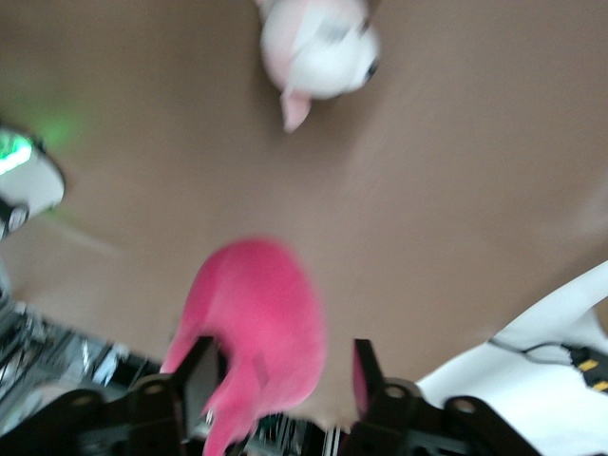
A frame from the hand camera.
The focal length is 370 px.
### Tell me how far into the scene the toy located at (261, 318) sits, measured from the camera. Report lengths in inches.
6.8

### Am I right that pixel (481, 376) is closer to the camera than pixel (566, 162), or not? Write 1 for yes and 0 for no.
0

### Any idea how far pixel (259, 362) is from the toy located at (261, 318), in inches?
0.8

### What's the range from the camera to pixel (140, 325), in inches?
42.1

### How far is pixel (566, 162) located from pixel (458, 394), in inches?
28.2

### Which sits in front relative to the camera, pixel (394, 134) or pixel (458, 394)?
pixel (394, 134)

